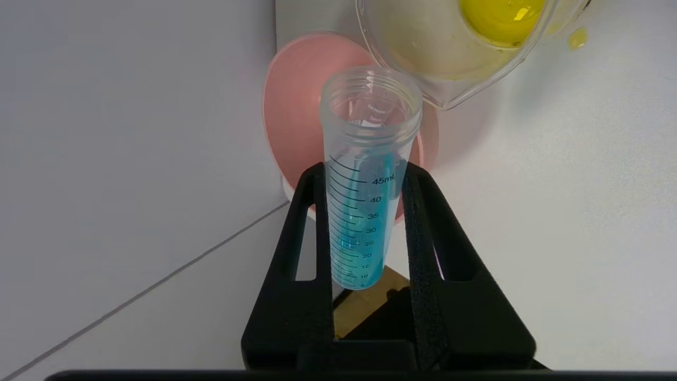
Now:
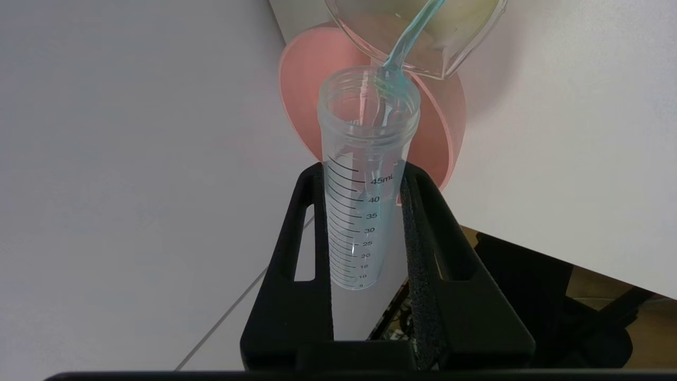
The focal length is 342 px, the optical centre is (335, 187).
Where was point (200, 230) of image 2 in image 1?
[124, 203]
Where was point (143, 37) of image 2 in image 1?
out of view
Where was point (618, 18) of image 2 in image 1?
[573, 115]
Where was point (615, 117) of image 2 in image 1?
[552, 197]
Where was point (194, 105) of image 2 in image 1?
[166, 69]
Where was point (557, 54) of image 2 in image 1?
[520, 131]
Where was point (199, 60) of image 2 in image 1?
[188, 27]
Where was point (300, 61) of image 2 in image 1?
[294, 62]
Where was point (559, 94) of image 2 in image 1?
[513, 166]
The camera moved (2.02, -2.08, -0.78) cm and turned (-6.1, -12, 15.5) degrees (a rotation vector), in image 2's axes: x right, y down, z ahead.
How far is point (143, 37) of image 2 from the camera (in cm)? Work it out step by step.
In image 1: out of view, so can't triangulate
Depth ≈ 24.9 cm
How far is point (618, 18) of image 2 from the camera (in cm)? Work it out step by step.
In image 1: (573, 115)
Lens distortion: small
Corrected for the turn = (573, 115) rotated by (6.1, 12, -15.5) degrees = (670, -30)
Parallax in x = 670 − 618 = 52 px
Pixels from centre = 670 − 335 = 335 px
Depth = (focal length × move right − pixels from centre × move ahead) / parallax = (342 × 2.02 − 335 × (-0.78)) / 52 = (690.84 − (-261.3)) / 52 = 952.14 / 52 = 18.3 cm
